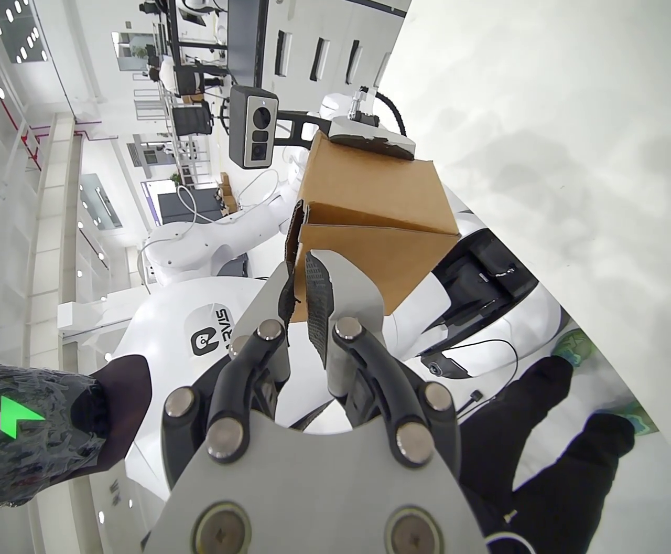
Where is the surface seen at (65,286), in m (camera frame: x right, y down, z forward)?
(-4.189, 0.265, 3.803)

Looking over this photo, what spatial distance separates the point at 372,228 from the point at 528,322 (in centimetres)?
94.1

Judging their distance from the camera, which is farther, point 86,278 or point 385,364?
point 86,278

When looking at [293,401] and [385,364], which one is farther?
[293,401]

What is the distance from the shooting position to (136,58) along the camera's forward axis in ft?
14.427

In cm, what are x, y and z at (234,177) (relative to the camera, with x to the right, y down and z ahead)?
(-157.6, -153.5, 418.5)

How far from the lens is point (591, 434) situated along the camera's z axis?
0.736 meters

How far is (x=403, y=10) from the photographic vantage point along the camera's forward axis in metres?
0.812

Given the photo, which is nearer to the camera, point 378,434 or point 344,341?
point 378,434

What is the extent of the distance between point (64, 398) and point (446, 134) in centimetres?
75.7

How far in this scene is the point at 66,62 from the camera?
4.027m

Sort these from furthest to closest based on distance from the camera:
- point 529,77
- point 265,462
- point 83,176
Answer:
point 83,176, point 529,77, point 265,462

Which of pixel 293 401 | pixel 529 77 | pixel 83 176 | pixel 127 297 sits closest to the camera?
pixel 293 401

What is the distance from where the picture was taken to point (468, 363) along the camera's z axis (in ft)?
3.314

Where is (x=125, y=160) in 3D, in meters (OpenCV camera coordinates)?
(-4.428, -2.383, 5.295)

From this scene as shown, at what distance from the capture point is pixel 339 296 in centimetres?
9.7

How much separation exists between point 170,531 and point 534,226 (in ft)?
1.870

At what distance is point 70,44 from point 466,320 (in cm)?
725.1

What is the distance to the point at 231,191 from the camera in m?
4.378

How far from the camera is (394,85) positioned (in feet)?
2.004

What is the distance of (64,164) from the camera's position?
455.0cm

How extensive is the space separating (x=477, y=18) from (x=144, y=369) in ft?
2.537

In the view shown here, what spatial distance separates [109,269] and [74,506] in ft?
13.783
